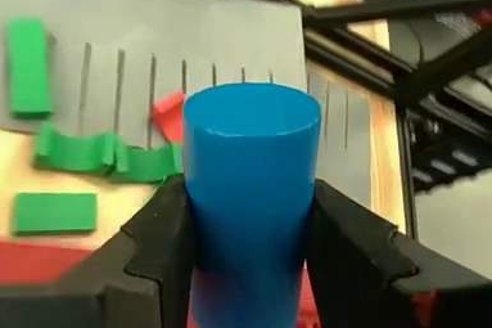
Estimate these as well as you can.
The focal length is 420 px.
Input: Find the blue cylindrical block at (251, 121) in the image. Is the green block at (48, 214) to the right or left of it?
Output: left
Input: Is a gripper opening of 2 in wide enough to fit around the green block at (48, 214)?
Output: yes
Input: To head to the blue cylindrical block at (251, 121), should the green block at (48, 214) move down or up in the image?
Output: up
Input: The green block at (48, 214) is fixed in place. Closer to the camera or farther from it: which way does the blue cylindrical block at (251, 121) have to go to reach it?
Output: farther
